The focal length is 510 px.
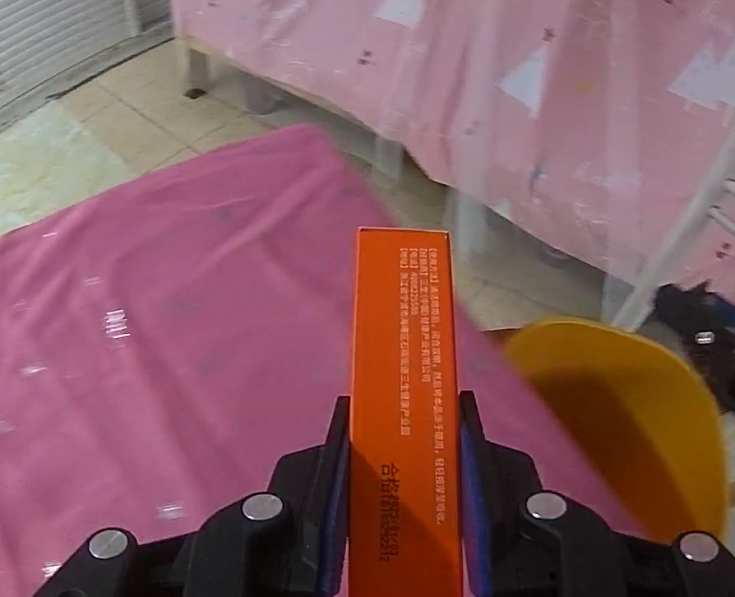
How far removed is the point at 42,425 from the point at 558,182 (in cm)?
96.4

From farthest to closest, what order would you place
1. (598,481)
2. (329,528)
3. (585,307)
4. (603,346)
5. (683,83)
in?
(585,307) > (683,83) > (603,346) > (598,481) > (329,528)

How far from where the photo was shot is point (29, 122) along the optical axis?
5.227 ft

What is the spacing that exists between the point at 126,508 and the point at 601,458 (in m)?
0.45

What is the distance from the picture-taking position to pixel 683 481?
1.159 ft

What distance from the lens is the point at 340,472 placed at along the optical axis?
0.308ft

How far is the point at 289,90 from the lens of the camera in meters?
1.32

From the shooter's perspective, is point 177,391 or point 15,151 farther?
point 15,151

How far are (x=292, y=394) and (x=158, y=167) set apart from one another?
143.6 centimetres

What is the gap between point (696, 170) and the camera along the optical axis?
2.649 feet

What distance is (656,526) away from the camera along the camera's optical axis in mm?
363

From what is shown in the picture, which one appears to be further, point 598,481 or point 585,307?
point 585,307

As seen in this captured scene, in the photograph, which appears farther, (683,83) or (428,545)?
(683,83)

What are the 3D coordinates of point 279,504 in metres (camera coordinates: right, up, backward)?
(-0.015, -0.035, -0.079)

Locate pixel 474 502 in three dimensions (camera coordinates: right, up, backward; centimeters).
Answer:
(1.9, -3.7, -8.3)

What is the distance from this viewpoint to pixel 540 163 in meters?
0.95

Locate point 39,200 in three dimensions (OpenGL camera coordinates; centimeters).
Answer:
(-105.2, 30.3, -134.6)

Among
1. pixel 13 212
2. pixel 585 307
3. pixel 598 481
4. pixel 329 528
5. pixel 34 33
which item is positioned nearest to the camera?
pixel 329 528

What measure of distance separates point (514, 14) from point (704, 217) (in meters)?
0.60

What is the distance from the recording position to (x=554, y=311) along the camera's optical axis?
1181 millimetres

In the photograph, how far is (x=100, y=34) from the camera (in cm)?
169.4

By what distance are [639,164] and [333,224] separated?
818 mm

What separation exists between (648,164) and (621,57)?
0.709 feet
